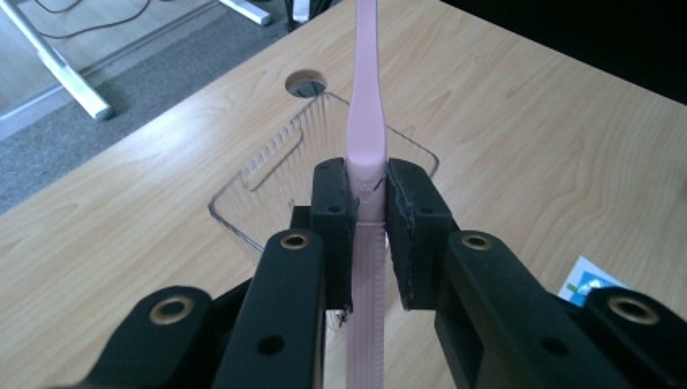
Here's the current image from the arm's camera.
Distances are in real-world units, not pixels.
the spot at pixel (439, 226) to the spot at pixel (541, 170) straight line	0.31 m
the spot at pixel (261, 23) to the spot at pixel (190, 91) straight line	0.48 m
the spot at pixel (196, 51) to the spot at pixel (31, 128) straight line	0.63 m
which nearer the spot at pixel (439, 226) or the spot at pixel (31, 128)	the spot at pixel (439, 226)
foreground pick, the spot at pixel (132, 15) vs the spot at pixel (541, 170)	the spot at pixel (541, 170)
